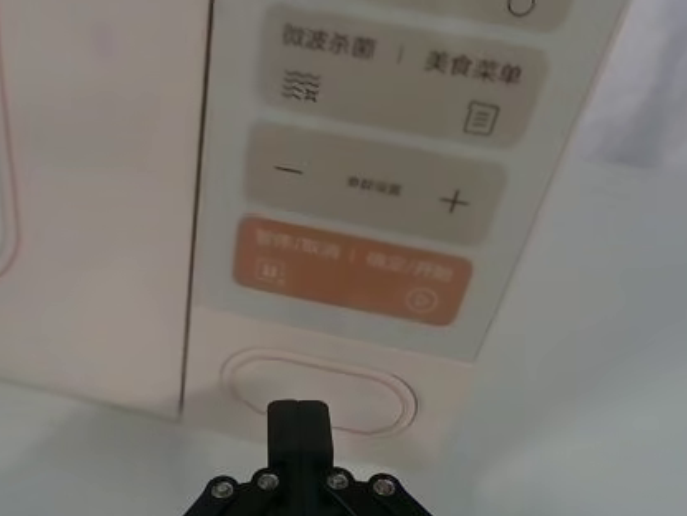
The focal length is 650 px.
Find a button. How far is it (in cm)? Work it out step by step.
Location: (370, 402)
Endpoints: (222, 371), (415, 413)
Size in pixels = sqrt((415 - 222)**2 + (413 - 371)**2) = 198 px
True size ~ 5.8 cm
Distance = focal length * true size / size in pixels = 650 * 5.8 / 198 = 19.0 cm
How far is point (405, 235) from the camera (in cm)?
15.5
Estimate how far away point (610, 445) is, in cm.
24.0
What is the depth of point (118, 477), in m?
0.20
